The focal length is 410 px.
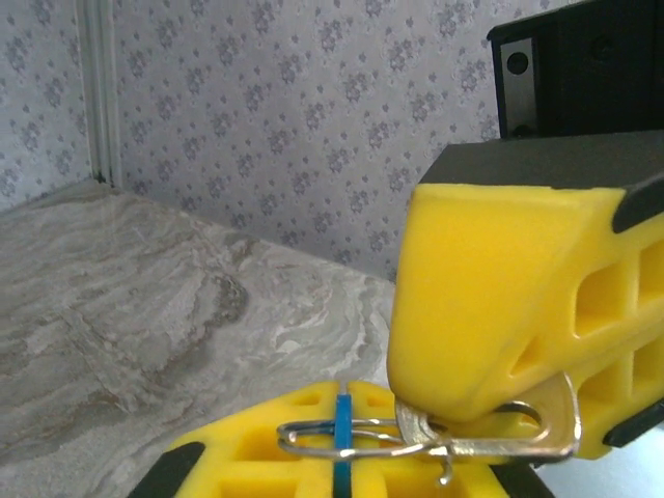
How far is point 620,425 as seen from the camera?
72 millimetres

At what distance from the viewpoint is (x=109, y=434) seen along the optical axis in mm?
402

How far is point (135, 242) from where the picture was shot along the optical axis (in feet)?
2.197

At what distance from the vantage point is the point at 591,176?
2.42 inches

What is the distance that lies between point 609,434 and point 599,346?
22 millimetres

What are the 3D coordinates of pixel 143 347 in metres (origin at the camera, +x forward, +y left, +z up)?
(0.500, 0.239, -0.120)

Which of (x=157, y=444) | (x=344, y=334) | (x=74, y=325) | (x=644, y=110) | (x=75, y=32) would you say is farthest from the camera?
(x=75, y=32)

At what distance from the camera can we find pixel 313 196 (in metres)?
0.785

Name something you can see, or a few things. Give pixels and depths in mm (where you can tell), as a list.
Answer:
- flat silver key (555,436): 63 mm
- silvery wire keyring (311,427)

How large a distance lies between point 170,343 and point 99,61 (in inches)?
22.19

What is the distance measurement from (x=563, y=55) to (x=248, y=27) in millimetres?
685

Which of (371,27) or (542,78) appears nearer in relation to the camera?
(542,78)

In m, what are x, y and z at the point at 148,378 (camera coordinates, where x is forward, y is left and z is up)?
(0.465, 0.216, -0.148)

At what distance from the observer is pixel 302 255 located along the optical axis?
748 mm

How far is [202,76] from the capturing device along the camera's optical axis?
0.728m

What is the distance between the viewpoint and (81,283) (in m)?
0.563

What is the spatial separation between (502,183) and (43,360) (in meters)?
0.543

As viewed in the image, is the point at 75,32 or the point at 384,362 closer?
the point at 384,362
